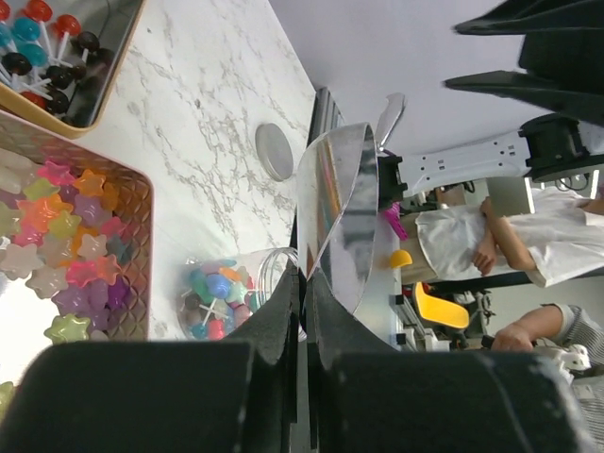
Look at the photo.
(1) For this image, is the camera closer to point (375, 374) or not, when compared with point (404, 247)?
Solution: Yes.
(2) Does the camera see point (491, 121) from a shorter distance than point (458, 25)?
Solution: No.
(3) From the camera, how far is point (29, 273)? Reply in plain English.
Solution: Point (29, 273) sits 0.220 m from the camera.
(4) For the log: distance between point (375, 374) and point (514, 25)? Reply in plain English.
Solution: The direct distance between point (375, 374) and point (514, 25) works out to 0.299 m.
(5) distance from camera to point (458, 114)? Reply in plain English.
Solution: The photo places point (458, 114) at a depth of 0.879 m.
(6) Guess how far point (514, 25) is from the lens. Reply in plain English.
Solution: Point (514, 25) lies at roughly 0.251 m from the camera.
